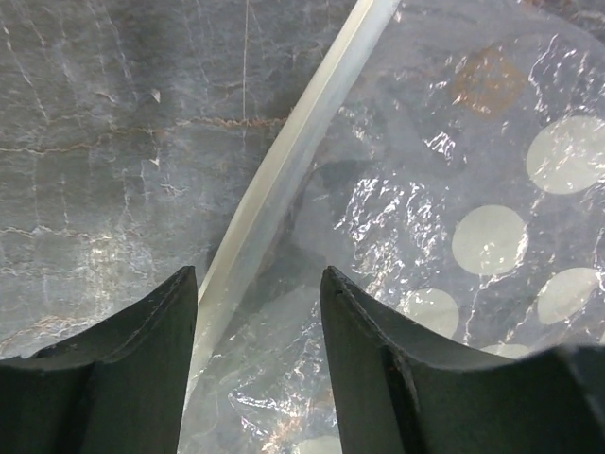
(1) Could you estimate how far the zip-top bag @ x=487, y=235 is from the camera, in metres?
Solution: 0.172
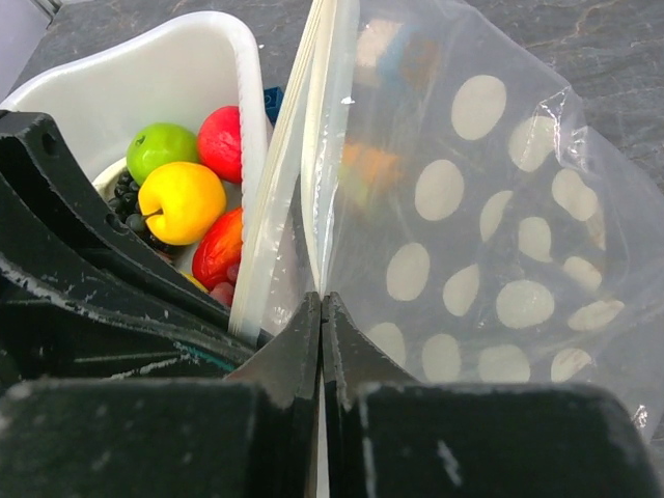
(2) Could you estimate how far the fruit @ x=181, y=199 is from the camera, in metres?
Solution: 0.391
